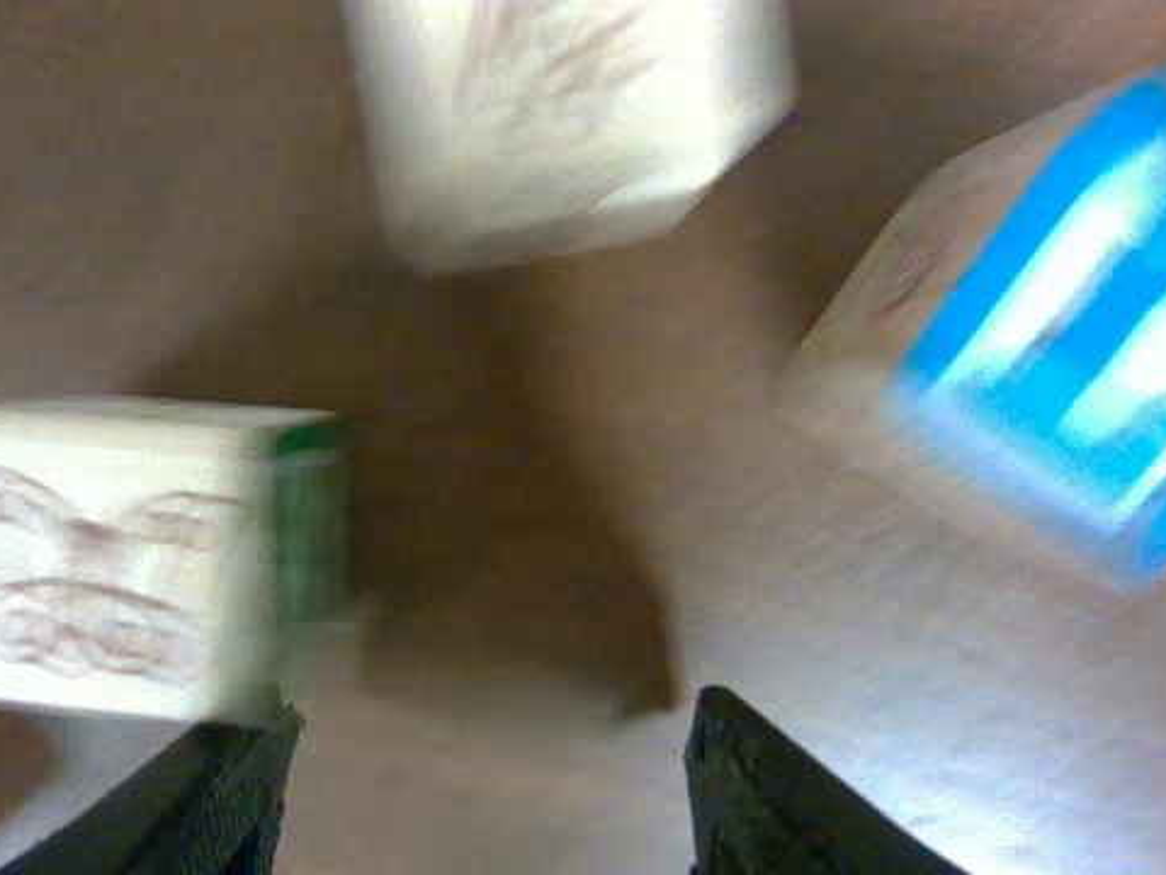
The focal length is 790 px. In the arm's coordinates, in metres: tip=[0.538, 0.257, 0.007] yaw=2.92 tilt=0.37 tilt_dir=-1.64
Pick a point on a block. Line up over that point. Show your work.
Block: at (137, 531)
Where the gripper would land: (488, 683)
Offset right in the picture ≈ -0.035 m
Offset up in the picture ≈ 0.026 m
Picture right, in the arm's axes = (cos(yaw), sin(yaw)) = (cos(2.92), sin(2.92)) = (-0.976, 0.220)
Picture up, in the arm's axes = (-sin(yaw), cos(yaw)) = (-0.220, -0.976)
Move = offset right * picture right + offset up * picture up = -0.035 * (-0.976, 0.220) + 0.026 * (-0.220, -0.976) = (0.028, -0.033) m
Target = tip + move = (0.538, 0.257) + (0.028, -0.033) = (0.566, 0.224) m
Distance to move = sqrt(0.028^2 + (-0.033)^2) = 0.043 m
Already lined up (within 0.02 m)? 0.043 >= 0.02, so no
